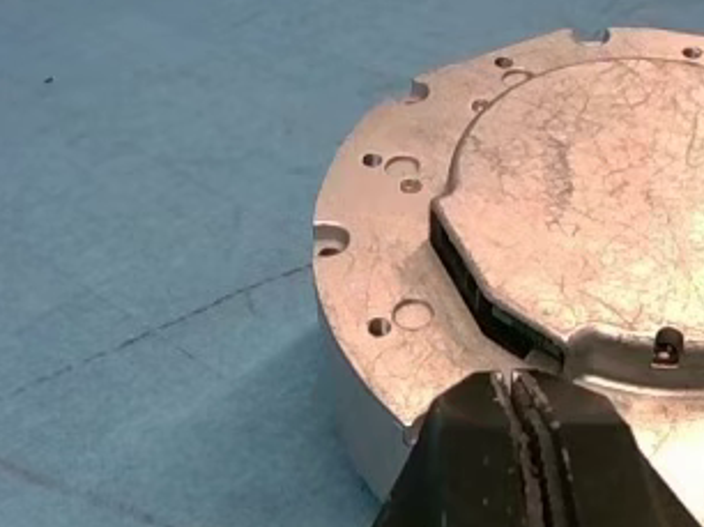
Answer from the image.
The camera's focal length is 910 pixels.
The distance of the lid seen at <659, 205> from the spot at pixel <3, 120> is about 16.0 centimeters.
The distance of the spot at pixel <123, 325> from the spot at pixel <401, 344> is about 6.5 centimeters.
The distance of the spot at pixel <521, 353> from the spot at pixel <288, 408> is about 4.7 centimeters.
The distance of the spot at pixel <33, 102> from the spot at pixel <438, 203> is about 13.8 centimeters.
